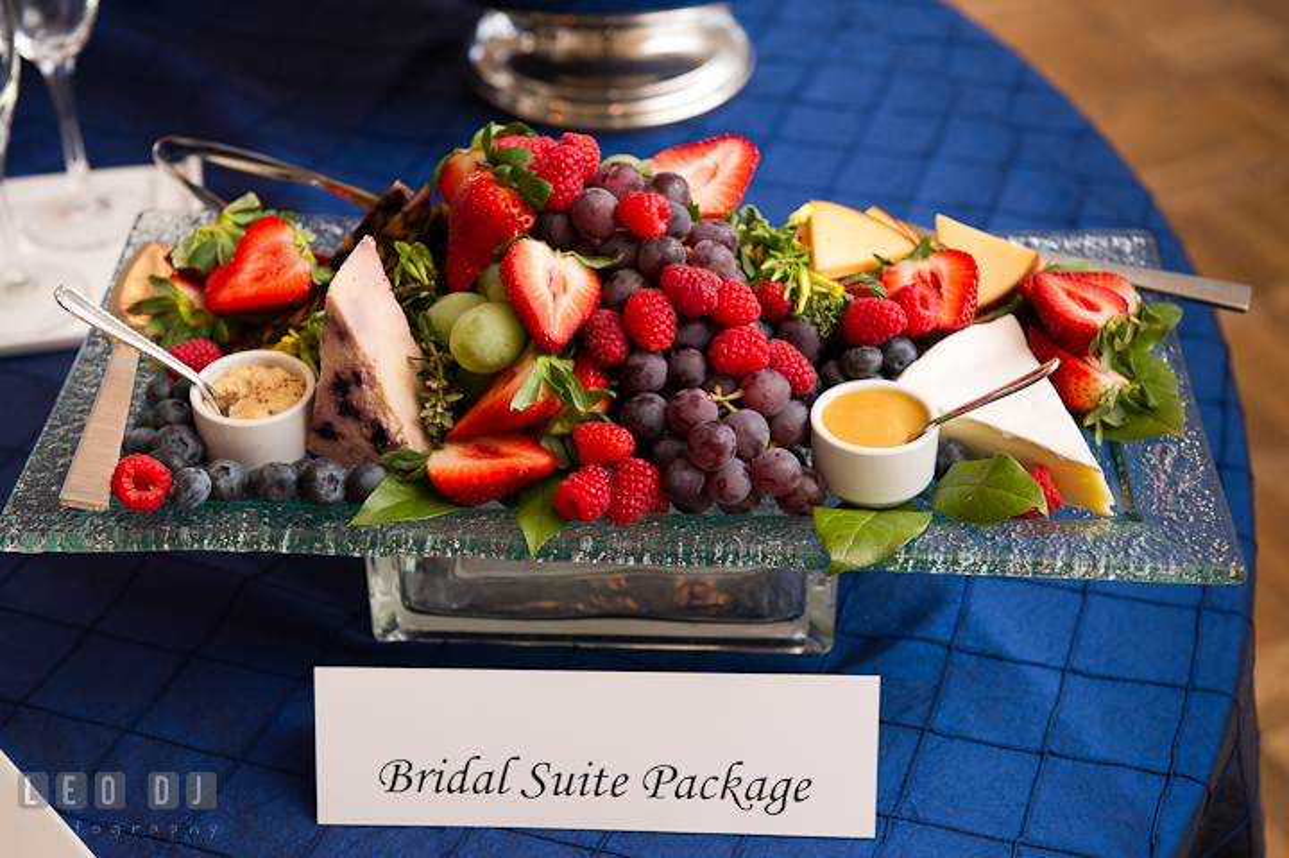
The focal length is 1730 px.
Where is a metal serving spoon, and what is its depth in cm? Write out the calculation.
Position in the image: (136, 343)
Endpoints: (56, 289), (231, 405)
Span in pixels = sqrt((231 - 56)**2 + (405 - 289)**2) = 210 px
Physical span ~ 8.8 cm
Depth = focal length * physical span / span in pixels = 1730 * 8.8 / 210 = 72.5 cm
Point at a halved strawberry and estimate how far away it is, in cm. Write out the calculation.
Position in the image: (487, 466)
Endpoints: (430, 477), (554, 455)
Span in pixels = sqrt((554 - 430)**2 + (477 - 455)**2) = 126 px
Physical span ~ 5.1 cm
Depth = focal length * physical span / span in pixels = 1730 * 5.1 / 126 = 70.0 cm
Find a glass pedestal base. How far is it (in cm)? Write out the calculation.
Position in the image: (600, 604)
Endpoints: (371, 597), (833, 611)
Span in pixels = sqrt((833 - 371)**2 + (611 - 597)**2) = 462 px
Physical span ~ 20.2 cm
Depth = focal length * physical span / span in pixels = 1730 * 20.2 / 462 = 75.6 cm
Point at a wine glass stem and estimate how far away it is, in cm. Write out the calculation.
Position in the image: (68, 126)
Endpoints: (56, 63), (83, 199)
Span in pixels = sqrt((83 - 56)**2 + (199 - 63)**2) = 139 px
Physical span ~ 7.7 cm
Depth = focal length * physical span / span in pixels = 1730 * 7.7 / 139 = 95.8 cm
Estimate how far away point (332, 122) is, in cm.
107.9
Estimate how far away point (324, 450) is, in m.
0.733
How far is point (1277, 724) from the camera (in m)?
1.166
